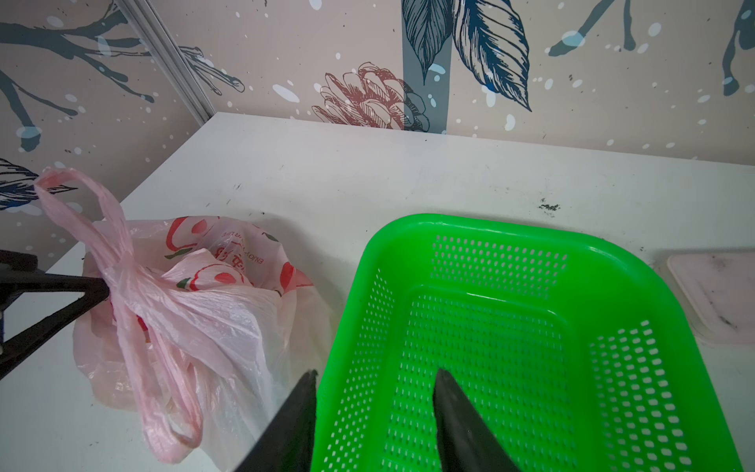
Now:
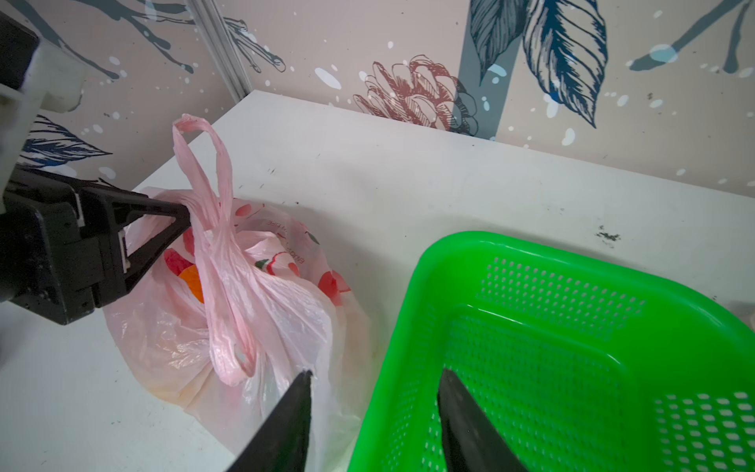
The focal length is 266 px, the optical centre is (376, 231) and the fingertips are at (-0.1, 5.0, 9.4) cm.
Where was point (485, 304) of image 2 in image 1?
[439, 281]
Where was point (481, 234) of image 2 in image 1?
[424, 216]
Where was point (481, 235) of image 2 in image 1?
[423, 217]
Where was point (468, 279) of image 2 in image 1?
[419, 261]
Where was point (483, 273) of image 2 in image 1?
[431, 252]
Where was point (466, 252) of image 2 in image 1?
[409, 234]
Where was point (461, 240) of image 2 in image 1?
[403, 224]
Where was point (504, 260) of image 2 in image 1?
[445, 237]
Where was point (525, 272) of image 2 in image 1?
[466, 245]
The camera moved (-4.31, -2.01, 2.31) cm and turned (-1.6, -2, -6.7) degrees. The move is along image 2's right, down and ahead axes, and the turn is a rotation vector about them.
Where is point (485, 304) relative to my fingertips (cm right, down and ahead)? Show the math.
Match in image 1: (439, 281)
Lens distortion: small
Corrected for the turn = (439, 281) rotated by (1.6, 2, 6.7) degrees = (443, 281)
Disparity in x = 443 - 485 = -42 px
Pixels from centre = 443 - 376 = 67 px
Depth = (focal length * move right - pixels from centre * move ahead) / disparity = (266 * (-4.31) - 67 * 2.31) / (-42) = (-1146.46 - 154.77) / (-42) = -1301.23 / (-42) = 31.0 cm
Right of the camera ~ 12.7 cm
Down from the camera ~ 7.9 cm
From the fingertips = (right, down, depth) - fingertips = (12.7, 7.9, 31.0) - (-0.1, 5.0, 9.4) = (12.8, 2.9, 21.6) cm
Between the fingers? no
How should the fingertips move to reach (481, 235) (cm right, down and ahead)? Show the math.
Match in image 1: (423, 217)
Lens distortion: small
Corrected for the turn = (423, 217) rotated by (1.6, 2, 6.7) degrees = (434, 216)
Disparity in x = 434 - 481 = -47 px
Pixels from centre = 434 - 376 = 58 px
Depth = (focal length * move right - pixels from centre * move ahead) / disparity = (266 * (-4.31) - 58 * 2.31) / (-47) = (-1146.46 - 133.98) / (-47) = -1280.44 / (-47) = 27.2 cm
Right of the camera = (x - centre x) * depth / focal length = (481 - 376) * 27.2 / 266 = 10.7 cm
Down from the camera = (y - centre y) * depth / focal length = (235 - 231) * 27.2 / 266 = 0.4 cm
From the fingertips = (right, down, depth) - fingertips = (10.7, 0.4, 27.2) - (-0.1, 5.0, 9.4) = (10.8, -4.6, 17.8) cm
Between the fingers? no
